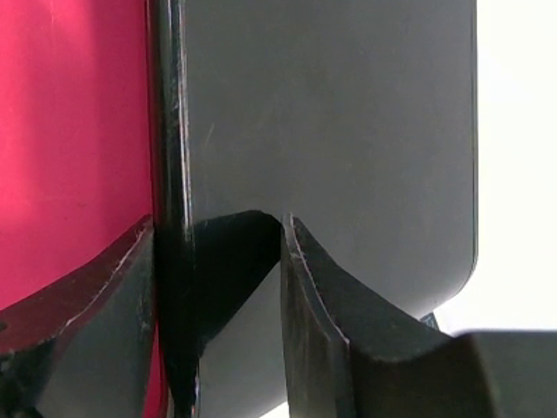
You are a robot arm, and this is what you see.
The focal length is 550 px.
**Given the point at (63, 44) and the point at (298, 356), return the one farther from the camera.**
The point at (63, 44).

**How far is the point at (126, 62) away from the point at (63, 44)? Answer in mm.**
17mm.

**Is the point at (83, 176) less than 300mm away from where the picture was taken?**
Yes.

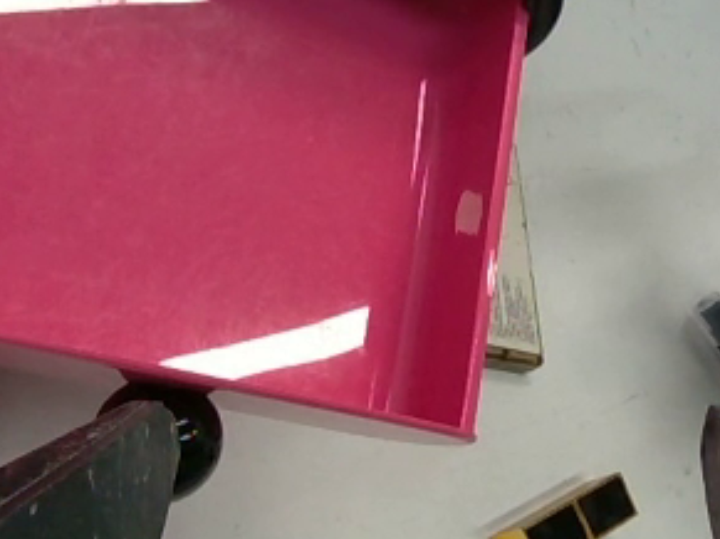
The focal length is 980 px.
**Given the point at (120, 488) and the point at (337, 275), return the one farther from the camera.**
The point at (337, 275).

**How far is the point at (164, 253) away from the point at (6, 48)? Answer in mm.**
63mm.

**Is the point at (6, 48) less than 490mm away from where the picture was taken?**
Yes.

